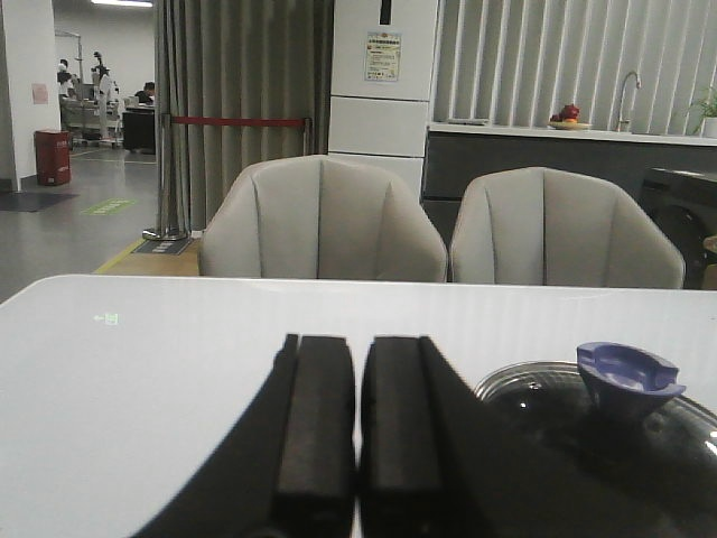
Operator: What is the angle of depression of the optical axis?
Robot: 17 degrees.
